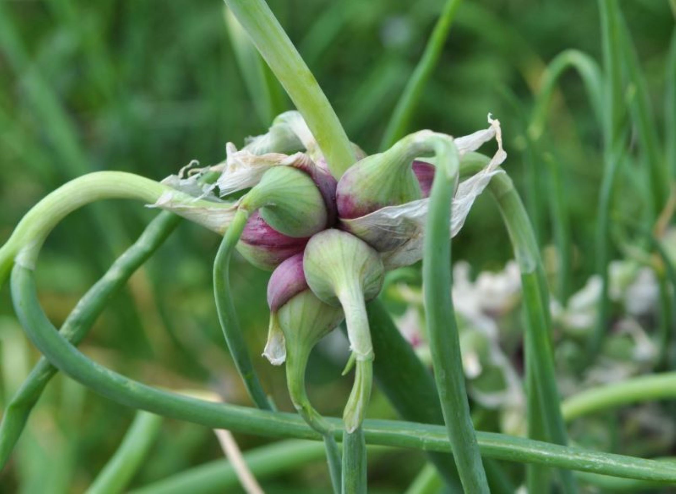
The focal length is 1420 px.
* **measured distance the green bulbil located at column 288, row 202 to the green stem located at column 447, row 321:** 4.9 centimeters
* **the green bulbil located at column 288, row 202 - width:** 1.4 centimeters
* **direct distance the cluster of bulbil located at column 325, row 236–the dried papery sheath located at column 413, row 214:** 1.9 centimeters
